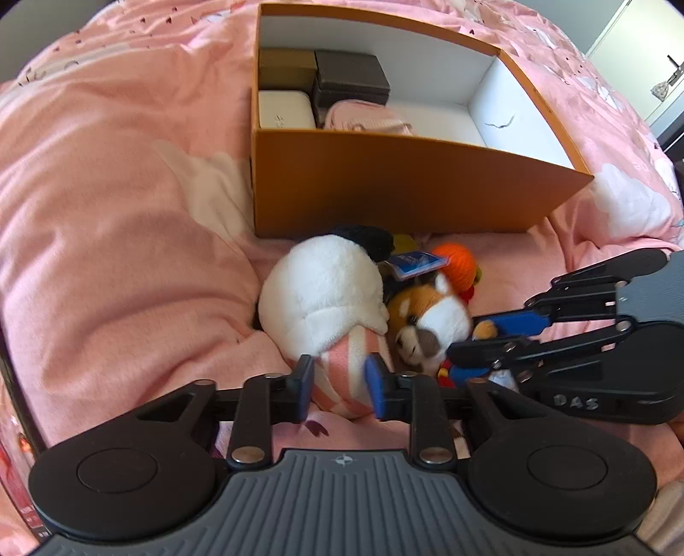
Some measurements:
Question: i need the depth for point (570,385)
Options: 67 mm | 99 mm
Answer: 99 mm

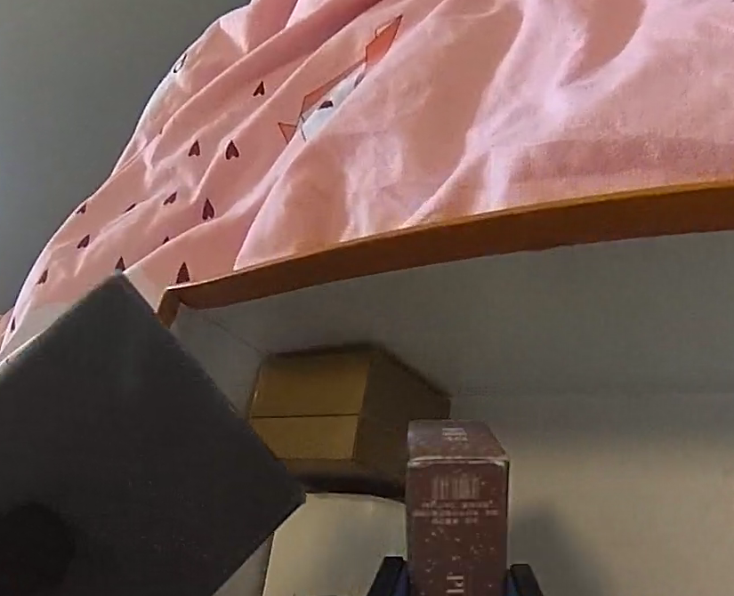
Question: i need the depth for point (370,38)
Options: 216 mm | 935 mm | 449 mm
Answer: 449 mm

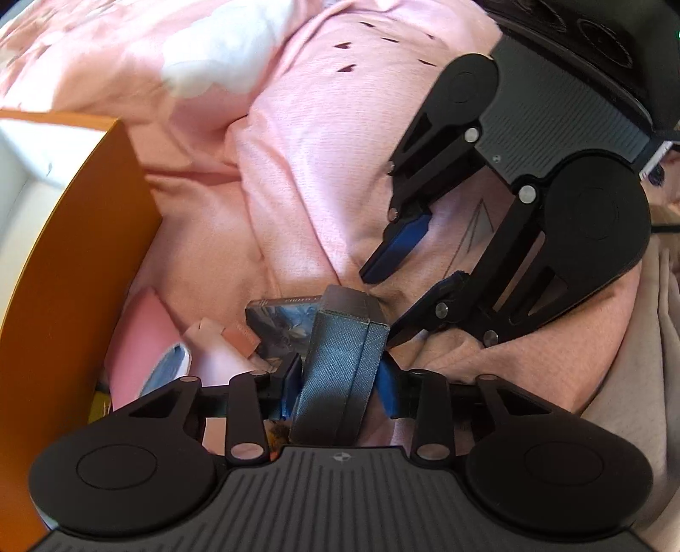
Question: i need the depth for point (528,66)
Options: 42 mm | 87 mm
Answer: 87 mm

